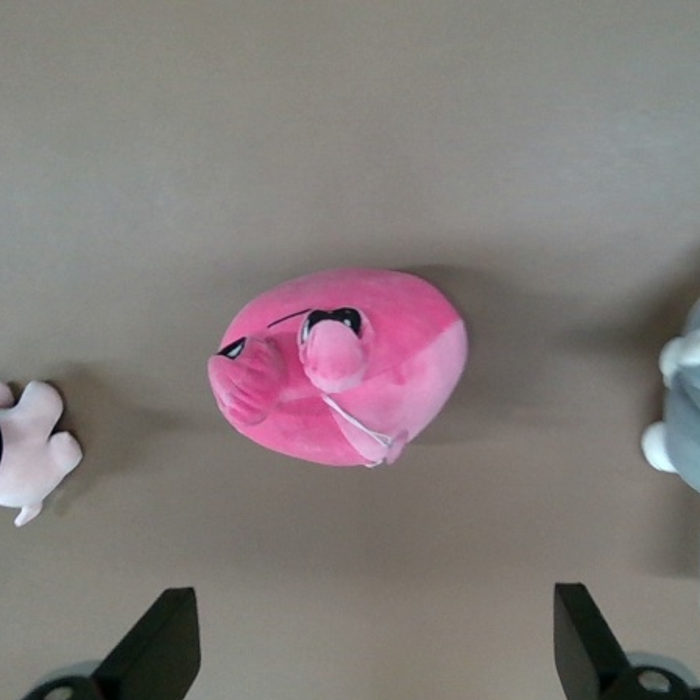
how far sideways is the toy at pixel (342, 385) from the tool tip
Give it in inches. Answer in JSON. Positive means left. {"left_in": 1}
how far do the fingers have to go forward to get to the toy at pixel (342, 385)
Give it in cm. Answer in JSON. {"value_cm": 18}
